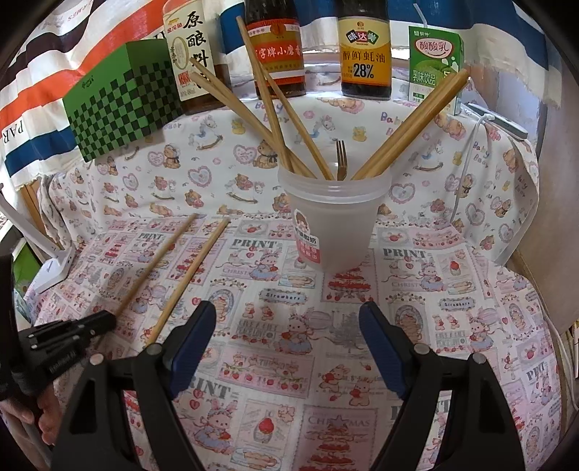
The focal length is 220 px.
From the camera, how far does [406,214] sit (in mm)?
267

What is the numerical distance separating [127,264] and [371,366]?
12.46 inches

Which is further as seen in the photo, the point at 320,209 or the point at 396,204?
the point at 396,204

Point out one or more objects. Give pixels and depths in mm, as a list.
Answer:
- cup [333, 225]: 169 mm

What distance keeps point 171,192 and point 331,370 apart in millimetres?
305

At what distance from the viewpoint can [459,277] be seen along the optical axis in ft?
0.609

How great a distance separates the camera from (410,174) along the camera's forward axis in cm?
22.8

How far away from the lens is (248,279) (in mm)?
220

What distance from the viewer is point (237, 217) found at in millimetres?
300

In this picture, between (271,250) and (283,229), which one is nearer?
(271,250)

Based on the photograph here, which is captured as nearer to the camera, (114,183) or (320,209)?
(320,209)

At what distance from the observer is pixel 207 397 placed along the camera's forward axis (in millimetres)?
134

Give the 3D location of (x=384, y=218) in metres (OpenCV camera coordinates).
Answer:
(0.126, -0.034, 0.270)

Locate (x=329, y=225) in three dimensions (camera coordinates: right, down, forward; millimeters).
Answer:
(33, -15, 171)

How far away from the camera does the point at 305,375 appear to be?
146 millimetres

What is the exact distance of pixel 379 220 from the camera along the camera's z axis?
26.9 centimetres

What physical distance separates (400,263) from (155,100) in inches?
13.64

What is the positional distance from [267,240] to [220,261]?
2.39 inches
